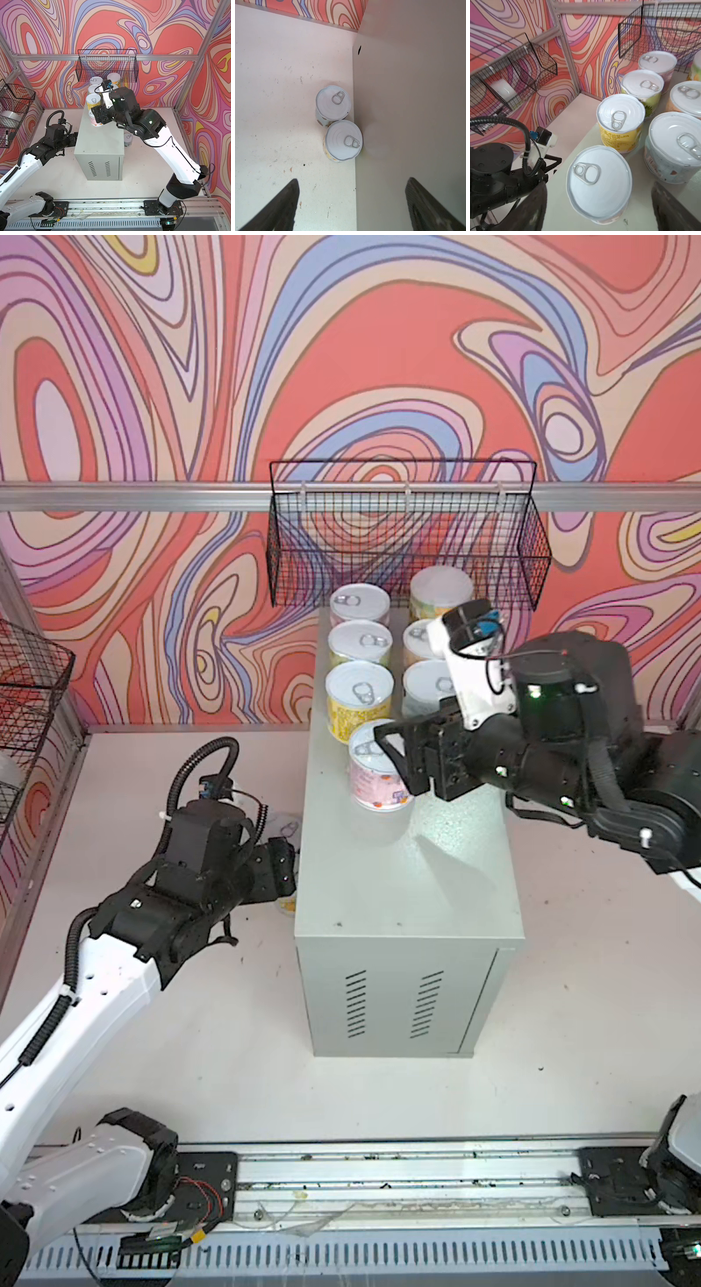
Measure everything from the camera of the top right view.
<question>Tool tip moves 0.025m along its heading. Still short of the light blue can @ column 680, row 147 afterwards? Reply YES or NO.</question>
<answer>YES</answer>
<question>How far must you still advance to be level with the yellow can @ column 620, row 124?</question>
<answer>10.3cm</answer>
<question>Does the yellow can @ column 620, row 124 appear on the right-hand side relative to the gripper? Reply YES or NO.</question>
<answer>YES</answer>
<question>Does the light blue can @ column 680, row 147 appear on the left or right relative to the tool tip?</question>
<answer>Right</answer>
